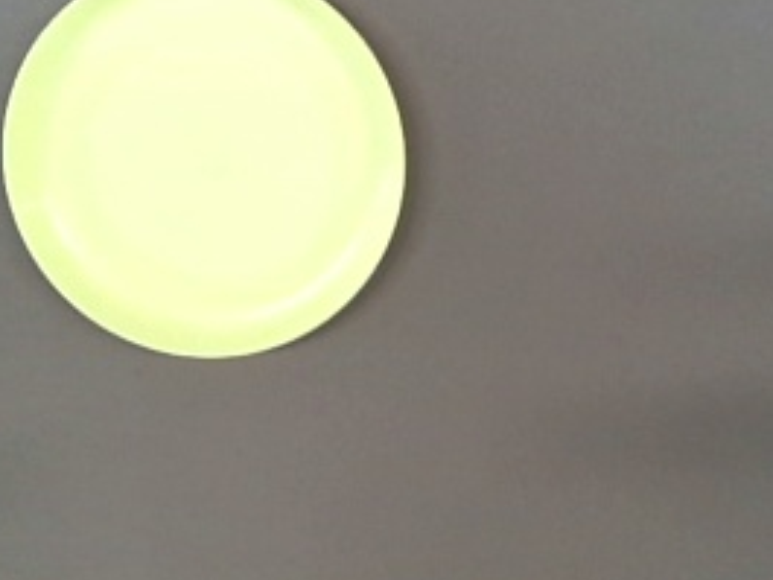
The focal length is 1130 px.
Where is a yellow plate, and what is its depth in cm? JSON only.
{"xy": [205, 196], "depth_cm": 53.1}
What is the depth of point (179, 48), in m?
0.516
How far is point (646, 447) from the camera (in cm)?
56.2
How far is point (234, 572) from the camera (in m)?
0.578
